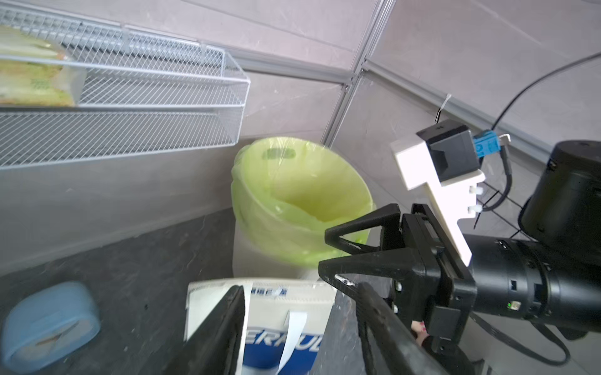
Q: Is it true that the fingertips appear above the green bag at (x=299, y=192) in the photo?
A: No
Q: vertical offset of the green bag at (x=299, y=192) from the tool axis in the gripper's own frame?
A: Down by 18.5 cm
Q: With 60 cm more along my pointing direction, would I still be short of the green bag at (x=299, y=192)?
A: No
